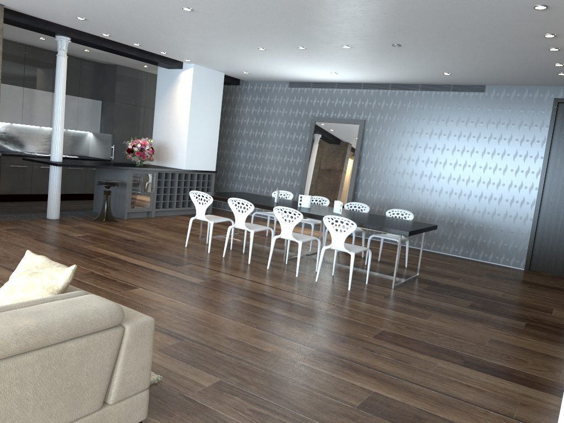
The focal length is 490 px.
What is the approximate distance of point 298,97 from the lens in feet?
33.9

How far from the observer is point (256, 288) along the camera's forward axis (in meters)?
5.27

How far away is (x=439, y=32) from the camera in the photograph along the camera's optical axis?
5455mm

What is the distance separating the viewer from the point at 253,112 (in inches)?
432

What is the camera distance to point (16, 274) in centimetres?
263

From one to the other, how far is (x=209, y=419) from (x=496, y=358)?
2.54 m

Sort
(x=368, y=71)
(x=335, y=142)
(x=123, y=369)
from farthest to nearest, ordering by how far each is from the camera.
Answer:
(x=335, y=142), (x=368, y=71), (x=123, y=369)

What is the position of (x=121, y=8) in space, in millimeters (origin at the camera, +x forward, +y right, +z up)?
(5954, -1957, 2474)

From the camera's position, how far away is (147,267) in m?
5.63

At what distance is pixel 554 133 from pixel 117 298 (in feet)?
23.3

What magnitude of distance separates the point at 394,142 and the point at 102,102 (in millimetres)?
6522

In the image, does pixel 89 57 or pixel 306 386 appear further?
pixel 89 57

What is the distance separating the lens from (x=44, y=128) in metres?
10.3

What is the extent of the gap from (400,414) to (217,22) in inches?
199

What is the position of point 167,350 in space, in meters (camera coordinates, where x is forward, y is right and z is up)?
(3.47, -0.82, -0.98)

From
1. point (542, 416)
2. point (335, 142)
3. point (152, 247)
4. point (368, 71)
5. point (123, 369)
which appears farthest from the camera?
point (335, 142)

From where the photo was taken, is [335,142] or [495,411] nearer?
[495,411]

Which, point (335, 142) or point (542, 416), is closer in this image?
point (542, 416)

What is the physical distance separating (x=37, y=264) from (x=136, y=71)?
931 centimetres

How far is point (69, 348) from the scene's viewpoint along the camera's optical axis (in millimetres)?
2045

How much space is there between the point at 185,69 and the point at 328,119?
9.85 feet

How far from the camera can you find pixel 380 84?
9.33 meters

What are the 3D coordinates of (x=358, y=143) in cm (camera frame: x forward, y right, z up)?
(953, 150, 133)
